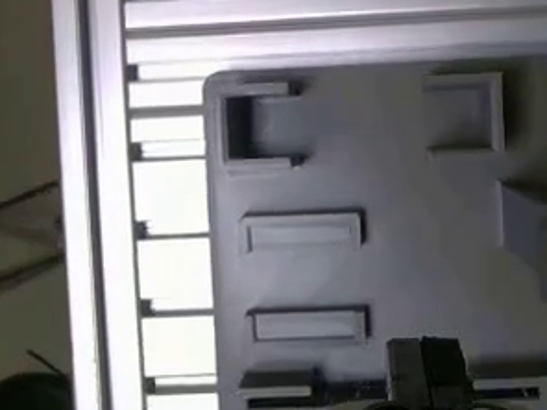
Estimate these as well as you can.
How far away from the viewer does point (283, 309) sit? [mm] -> 361 millimetres
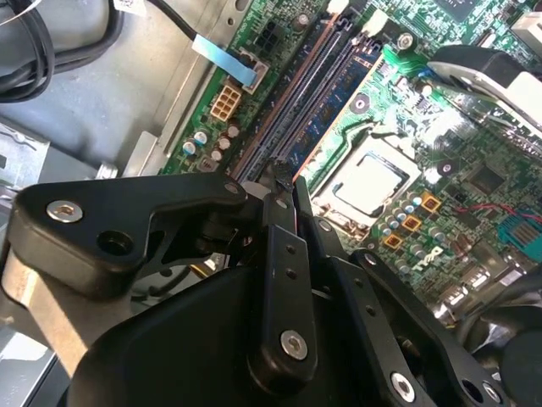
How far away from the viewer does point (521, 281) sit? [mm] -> 203 millimetres
